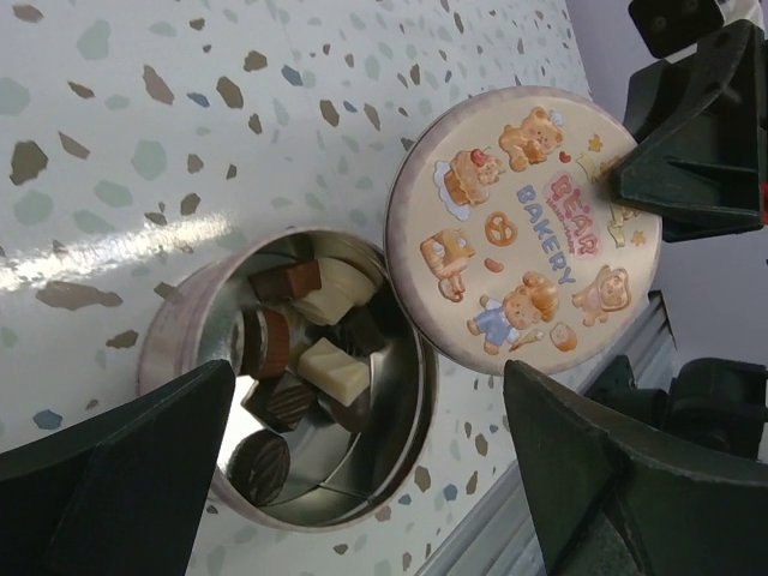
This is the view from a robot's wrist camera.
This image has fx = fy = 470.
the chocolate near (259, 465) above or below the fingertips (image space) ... below
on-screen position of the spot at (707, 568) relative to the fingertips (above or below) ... below
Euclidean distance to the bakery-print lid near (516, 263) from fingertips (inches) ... 3.8
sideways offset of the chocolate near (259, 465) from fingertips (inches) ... 2.2 left
